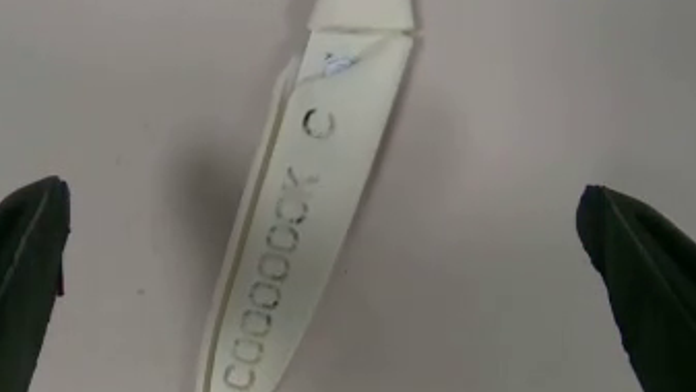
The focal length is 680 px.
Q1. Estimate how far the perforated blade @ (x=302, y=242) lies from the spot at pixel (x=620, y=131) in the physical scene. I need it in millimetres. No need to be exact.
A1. Roughly 76 millimeters.

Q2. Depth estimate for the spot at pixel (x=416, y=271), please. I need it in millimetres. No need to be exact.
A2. 158 millimeters or so.

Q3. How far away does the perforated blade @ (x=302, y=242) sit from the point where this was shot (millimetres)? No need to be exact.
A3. Approximately 154 millimeters.

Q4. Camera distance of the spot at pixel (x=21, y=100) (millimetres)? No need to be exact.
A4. The depth is 148 millimeters.

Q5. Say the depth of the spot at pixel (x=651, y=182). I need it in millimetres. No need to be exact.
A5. Looks like 161 millimeters.

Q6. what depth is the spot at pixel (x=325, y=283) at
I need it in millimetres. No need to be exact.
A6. I'd estimate 156 millimeters.

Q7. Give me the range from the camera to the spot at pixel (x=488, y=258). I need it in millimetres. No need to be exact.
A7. About 159 millimeters from the camera.

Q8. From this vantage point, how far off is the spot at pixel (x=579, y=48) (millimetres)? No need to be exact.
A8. 158 millimeters.

